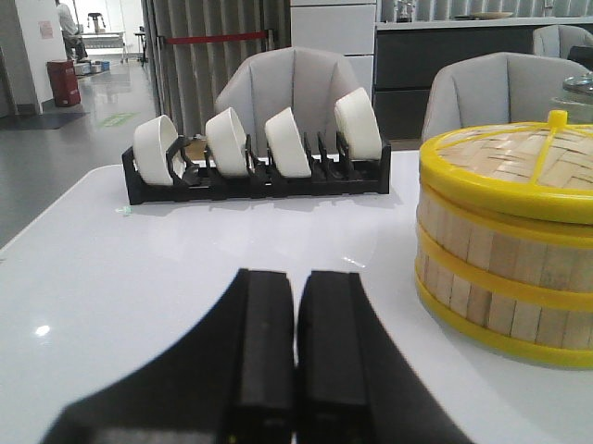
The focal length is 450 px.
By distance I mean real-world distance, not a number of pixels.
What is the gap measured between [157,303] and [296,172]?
1.040 ft

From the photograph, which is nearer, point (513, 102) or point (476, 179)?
point (476, 179)

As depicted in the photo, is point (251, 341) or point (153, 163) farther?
point (153, 163)

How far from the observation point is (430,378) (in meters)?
0.351

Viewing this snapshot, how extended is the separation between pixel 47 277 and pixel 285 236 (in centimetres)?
27.5

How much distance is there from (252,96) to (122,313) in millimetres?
1203

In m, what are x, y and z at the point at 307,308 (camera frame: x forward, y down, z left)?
(0.101, 0.024, -0.002)

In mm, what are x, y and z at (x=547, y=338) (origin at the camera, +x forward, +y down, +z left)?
(354, 106, -193)

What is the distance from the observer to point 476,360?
0.368 meters

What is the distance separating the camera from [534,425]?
1.012 ft

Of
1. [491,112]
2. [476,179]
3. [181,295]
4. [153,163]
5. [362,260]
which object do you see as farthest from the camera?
[491,112]

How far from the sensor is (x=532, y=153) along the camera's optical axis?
35.8 cm

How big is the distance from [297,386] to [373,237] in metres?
0.506

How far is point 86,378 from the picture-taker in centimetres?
36.2

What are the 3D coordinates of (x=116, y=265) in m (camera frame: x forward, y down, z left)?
(0.525, 0.074, 0.208)

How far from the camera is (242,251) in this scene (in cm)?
55.1

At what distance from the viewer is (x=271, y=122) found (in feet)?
2.313

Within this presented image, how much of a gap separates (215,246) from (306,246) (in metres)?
0.113

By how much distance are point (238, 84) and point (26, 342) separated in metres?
1.209

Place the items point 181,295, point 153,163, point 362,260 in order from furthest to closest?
point 153,163 > point 362,260 > point 181,295

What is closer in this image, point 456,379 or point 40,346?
point 456,379

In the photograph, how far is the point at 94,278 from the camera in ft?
1.641

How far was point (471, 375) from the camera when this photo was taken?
0.353 m
